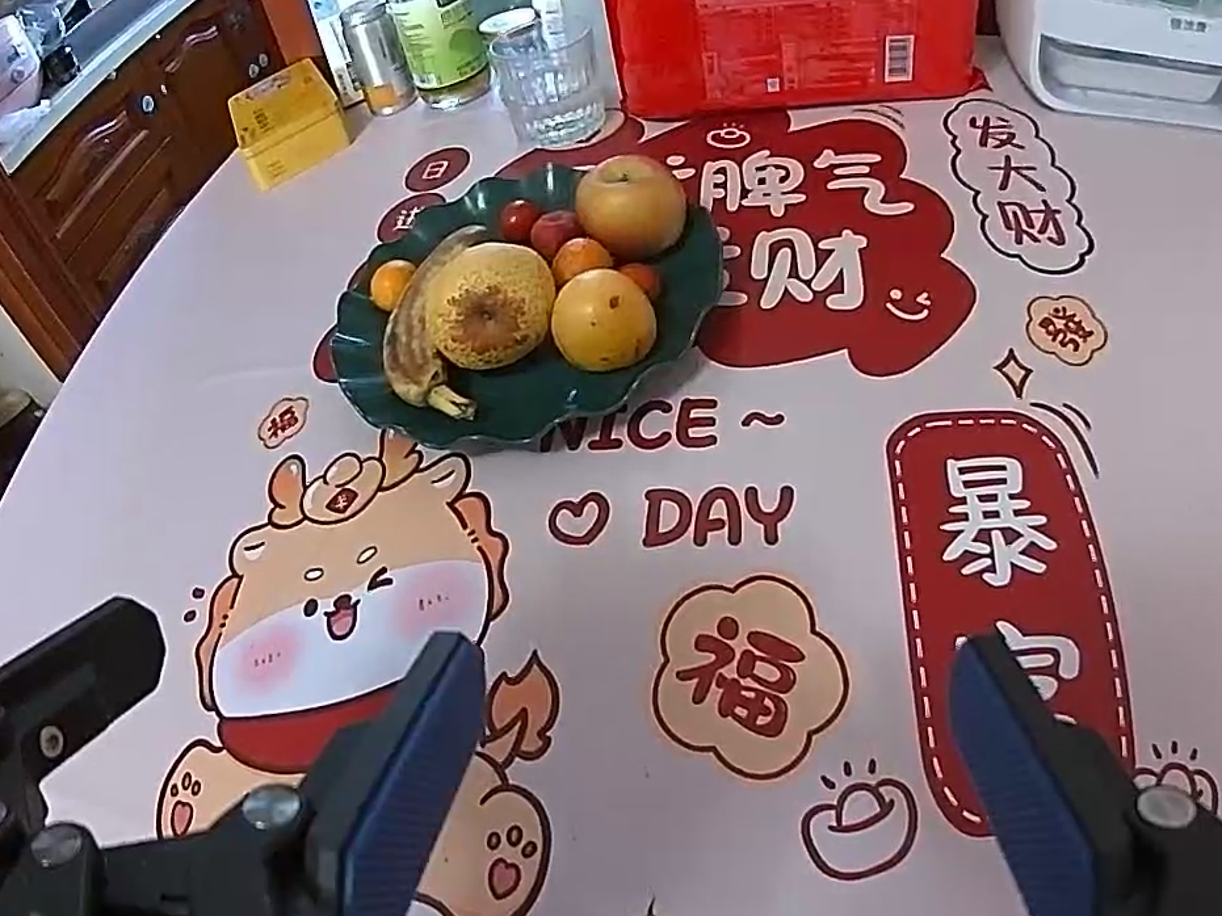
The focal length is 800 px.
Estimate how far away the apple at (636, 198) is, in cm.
47.8
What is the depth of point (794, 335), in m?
0.444
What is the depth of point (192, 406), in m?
0.466
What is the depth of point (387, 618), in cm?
35.4
